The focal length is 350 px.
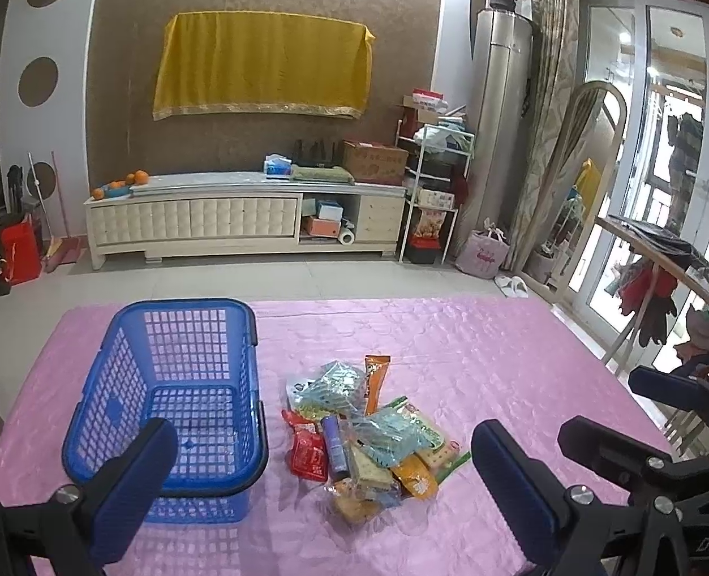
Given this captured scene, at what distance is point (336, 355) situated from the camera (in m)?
0.546

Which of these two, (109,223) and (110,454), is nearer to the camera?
(110,454)

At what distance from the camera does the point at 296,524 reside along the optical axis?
289 mm

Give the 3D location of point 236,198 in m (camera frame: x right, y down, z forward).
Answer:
(-0.562, -0.443, 1.574)

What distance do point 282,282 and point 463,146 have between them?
4.025 feet

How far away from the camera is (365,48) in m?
1.587

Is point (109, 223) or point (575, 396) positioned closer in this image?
point (575, 396)

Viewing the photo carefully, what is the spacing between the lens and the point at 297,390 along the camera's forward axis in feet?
1.461

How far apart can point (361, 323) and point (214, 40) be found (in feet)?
5.508

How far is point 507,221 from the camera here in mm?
2089

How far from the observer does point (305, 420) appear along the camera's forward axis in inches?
15.49

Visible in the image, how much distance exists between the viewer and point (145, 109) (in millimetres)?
1457

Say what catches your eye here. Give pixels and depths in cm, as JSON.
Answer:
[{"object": "worktop", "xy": [514, 357], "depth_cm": 61.2}, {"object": "blue basket", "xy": [172, 391], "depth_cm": 40.7}]

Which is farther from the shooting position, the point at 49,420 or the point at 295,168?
the point at 295,168

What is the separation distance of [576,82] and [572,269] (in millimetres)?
1190

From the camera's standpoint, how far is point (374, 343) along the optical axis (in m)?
0.589

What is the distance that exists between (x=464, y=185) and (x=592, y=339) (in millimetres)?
1150

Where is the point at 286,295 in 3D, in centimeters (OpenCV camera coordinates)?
(-30.0, 3.0, 150.7)
